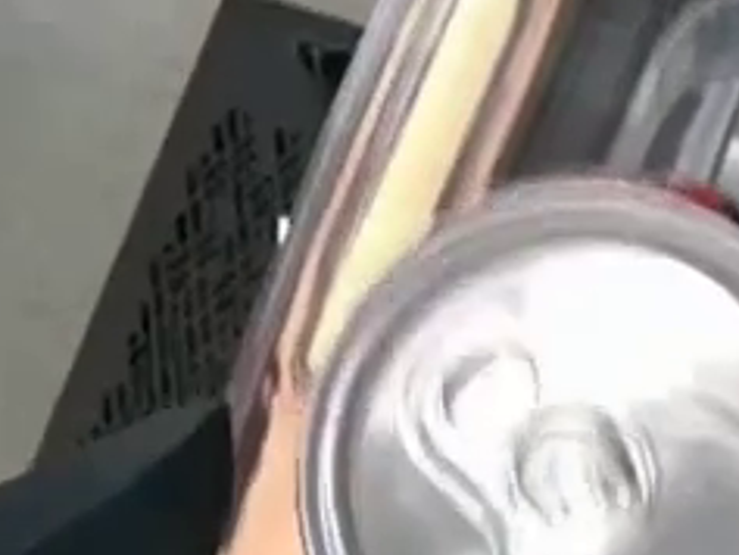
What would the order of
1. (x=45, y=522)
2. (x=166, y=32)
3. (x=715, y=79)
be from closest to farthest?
(x=45, y=522) → (x=715, y=79) → (x=166, y=32)

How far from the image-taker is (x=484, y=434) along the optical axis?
93 mm

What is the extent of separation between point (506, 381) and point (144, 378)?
0.467 metres

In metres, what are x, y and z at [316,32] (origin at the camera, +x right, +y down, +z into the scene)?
(-0.026, -0.131, 0.548)

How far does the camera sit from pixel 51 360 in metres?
1.269

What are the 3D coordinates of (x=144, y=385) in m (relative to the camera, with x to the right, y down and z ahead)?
(-0.113, 0.055, 0.540)

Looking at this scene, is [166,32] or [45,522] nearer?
[45,522]

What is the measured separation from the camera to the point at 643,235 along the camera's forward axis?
9.1cm

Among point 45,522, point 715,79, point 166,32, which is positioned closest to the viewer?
point 45,522

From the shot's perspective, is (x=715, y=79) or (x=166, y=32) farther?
(x=166, y=32)

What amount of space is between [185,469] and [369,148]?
54 mm

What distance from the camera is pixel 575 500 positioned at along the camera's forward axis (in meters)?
0.090

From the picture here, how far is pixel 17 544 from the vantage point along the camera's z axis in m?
0.075

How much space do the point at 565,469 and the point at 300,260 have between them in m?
0.055

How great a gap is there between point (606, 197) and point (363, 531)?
0.039m

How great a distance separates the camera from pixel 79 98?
1.300 meters

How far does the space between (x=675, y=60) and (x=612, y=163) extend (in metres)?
0.027

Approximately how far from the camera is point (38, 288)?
128.8 cm

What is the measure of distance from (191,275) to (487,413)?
46.0 centimetres

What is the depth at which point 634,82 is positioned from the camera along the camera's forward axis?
0.724 feet

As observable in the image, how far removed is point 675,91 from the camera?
0.218 m

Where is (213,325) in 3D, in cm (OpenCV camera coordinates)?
(-7.6, 2.5, 52.7)
